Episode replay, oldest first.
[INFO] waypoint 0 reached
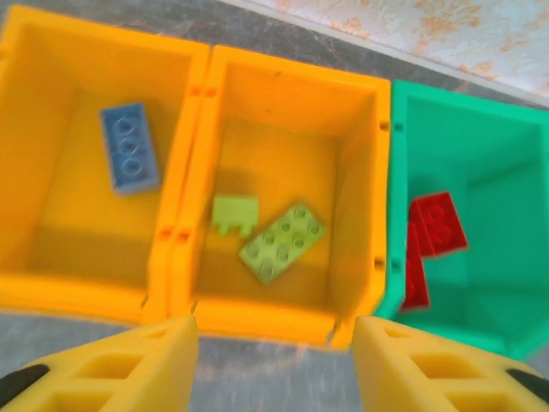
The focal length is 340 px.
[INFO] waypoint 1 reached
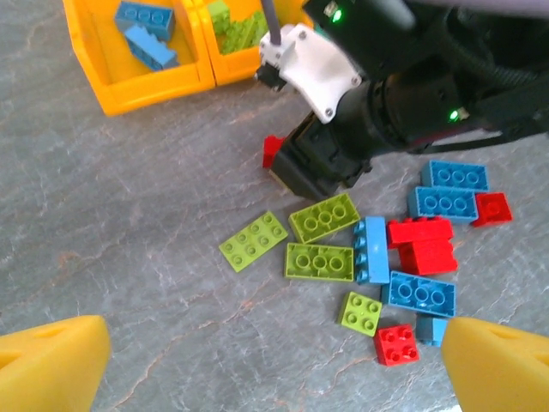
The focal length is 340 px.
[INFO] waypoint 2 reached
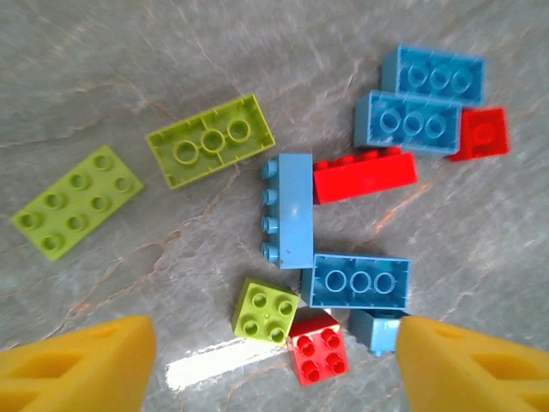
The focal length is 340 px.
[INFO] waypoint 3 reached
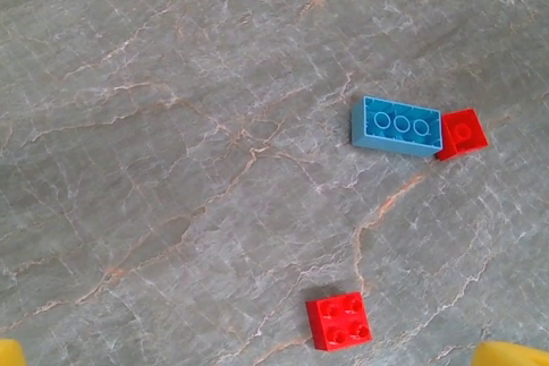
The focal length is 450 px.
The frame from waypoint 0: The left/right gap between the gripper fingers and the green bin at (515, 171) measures 17.9 centimetres to the right.
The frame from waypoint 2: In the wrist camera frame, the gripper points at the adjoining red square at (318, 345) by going down.
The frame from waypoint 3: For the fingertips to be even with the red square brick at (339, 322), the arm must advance 14.9 centimetres.
